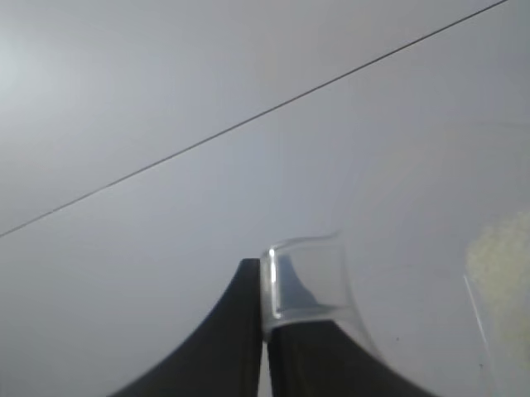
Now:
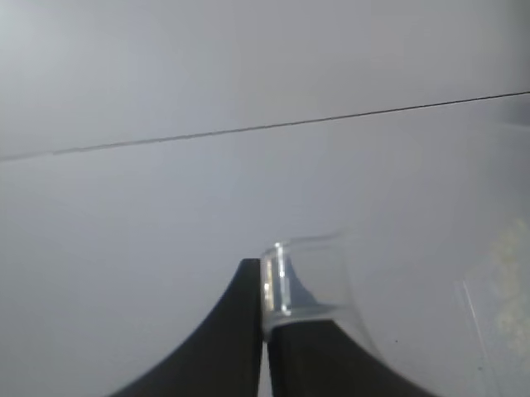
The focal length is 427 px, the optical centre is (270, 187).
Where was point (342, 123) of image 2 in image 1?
[371, 68]
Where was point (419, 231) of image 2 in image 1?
[489, 157]
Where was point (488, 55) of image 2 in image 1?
out of view
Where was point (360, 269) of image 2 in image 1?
[435, 215]
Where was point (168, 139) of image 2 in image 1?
[199, 141]
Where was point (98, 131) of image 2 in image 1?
[132, 153]
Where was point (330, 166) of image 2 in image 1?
[371, 118]
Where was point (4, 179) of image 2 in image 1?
[62, 225]
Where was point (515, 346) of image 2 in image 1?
out of view
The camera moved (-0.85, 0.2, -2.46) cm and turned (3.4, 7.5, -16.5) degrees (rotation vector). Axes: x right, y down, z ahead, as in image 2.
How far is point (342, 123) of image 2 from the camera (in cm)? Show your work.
Same point in image 1: (371, 68)
Lens distortion: small
Corrected for the turn = (371, 68) rotated by (-3.4, -7.5, 16.5) degrees = (338, 122)
Parallax in x = 338 - 342 = -4 px, too small to triangulate
Depth ≈ 50.3 cm
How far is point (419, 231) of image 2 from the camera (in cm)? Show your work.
Same point in image 1: (489, 157)
Lens distortion: small
Corrected for the turn = (489, 157) rotated by (-3.4, -7.5, 16.5) degrees = (419, 235)
Parallax in y = 235 - 231 = 4 px, too small to triangulate
Depth ≈ 48.5 cm
